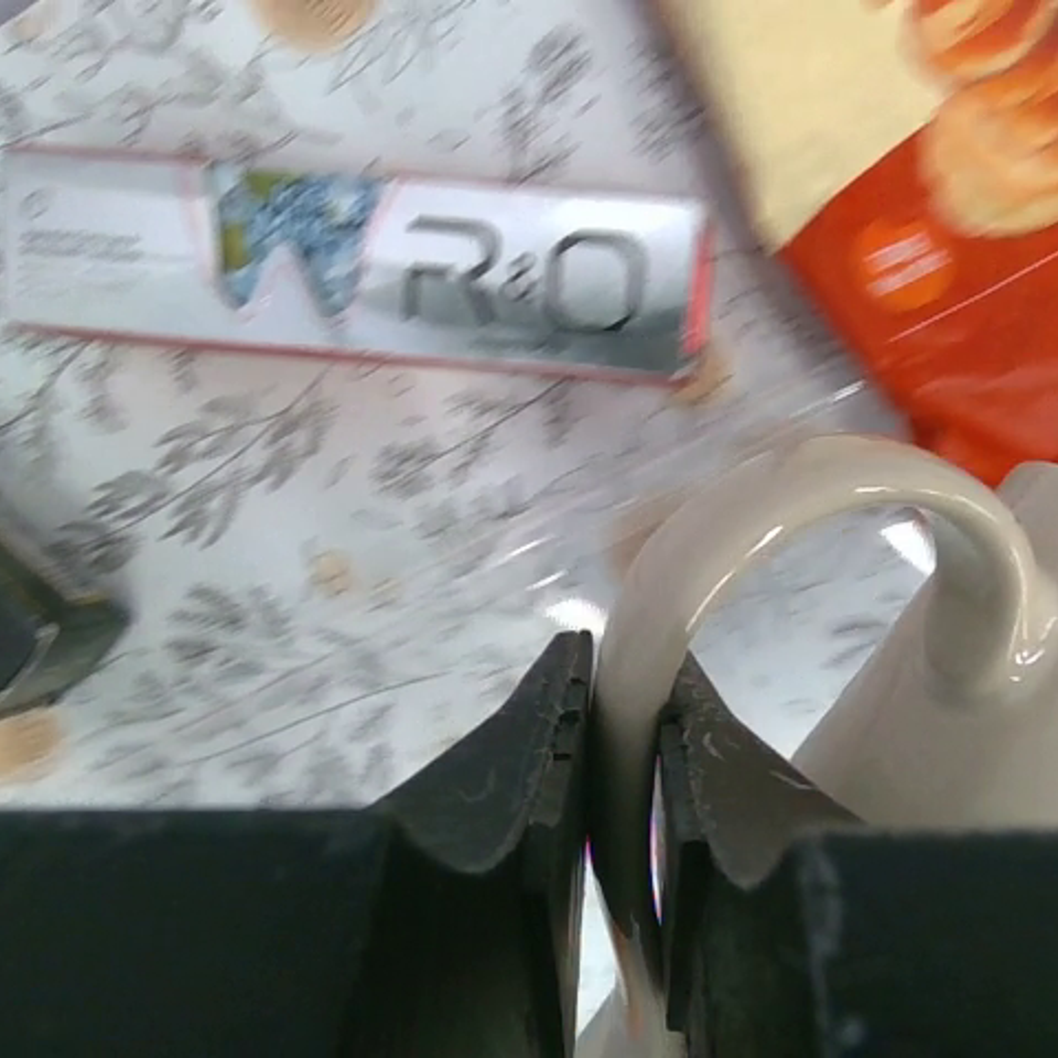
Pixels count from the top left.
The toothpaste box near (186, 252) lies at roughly 9.6 in from the camera.
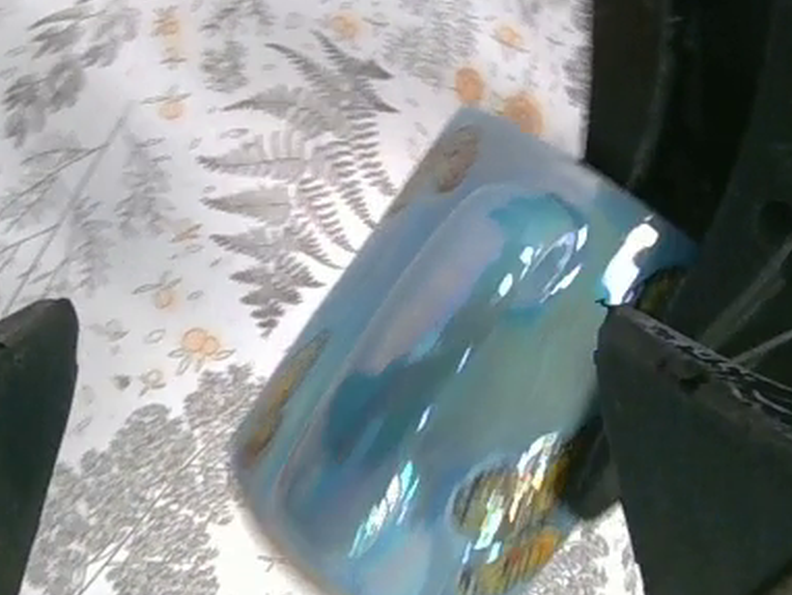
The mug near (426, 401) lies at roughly 7.5 in from the camera.
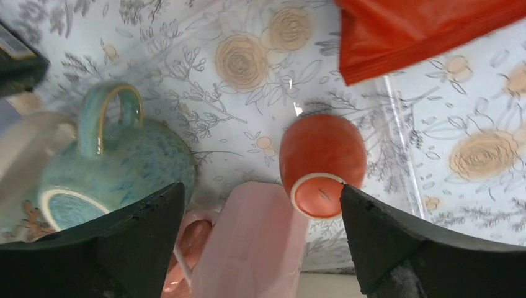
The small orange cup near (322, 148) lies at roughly 6.5 in from the camera.
